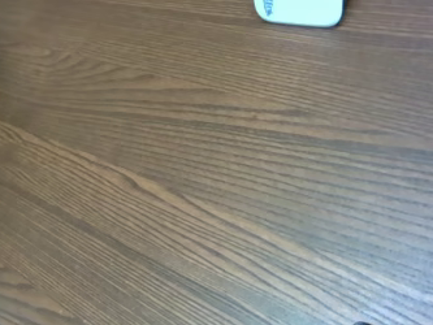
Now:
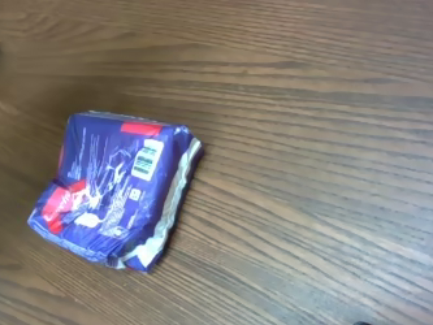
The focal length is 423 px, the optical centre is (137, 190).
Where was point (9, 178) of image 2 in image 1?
[25, 202]
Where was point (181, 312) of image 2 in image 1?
out of view
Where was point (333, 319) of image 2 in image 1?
out of view
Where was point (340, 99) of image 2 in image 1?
[340, 146]
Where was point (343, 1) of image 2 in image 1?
[345, 61]
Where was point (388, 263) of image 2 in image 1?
[382, 297]
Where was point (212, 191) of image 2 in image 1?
[221, 224]
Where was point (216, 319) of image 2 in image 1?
out of view
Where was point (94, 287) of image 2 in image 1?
[103, 310]
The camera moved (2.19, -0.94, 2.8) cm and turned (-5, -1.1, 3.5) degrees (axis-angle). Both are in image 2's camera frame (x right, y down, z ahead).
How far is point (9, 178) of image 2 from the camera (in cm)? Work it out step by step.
Match in image 1: (25, 202)
Lens distortion: small
Corrected for the turn = (25, 202) rotated by (5, 1.1, -3.5) degrees = (33, 172)
Shift in x = 33 - 9 = 24 px
Pixels from centre = 33 - 137 = -104 px
Depth = (focal length × move right - pixels from centre × move ahead) / shift = (423 × 2.19 - (-104) × 2.8) / 24 = (926.37 - (-291.2)) / 24 = 1217.57 / 24 = 50.7 cm
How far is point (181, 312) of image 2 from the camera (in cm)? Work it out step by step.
Match in image 1: out of view, so can't triangulate
Depth by eye ≈ 36.5 cm
